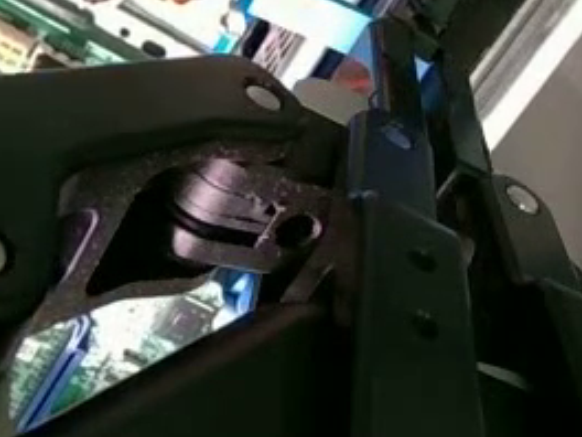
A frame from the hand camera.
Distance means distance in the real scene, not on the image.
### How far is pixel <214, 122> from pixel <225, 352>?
1.2 in.

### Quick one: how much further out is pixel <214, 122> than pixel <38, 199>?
0.9 in.

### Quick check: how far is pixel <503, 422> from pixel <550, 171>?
7.4 in.

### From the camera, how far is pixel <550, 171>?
10.4 in.

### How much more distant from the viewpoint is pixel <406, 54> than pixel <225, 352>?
2.4 in.

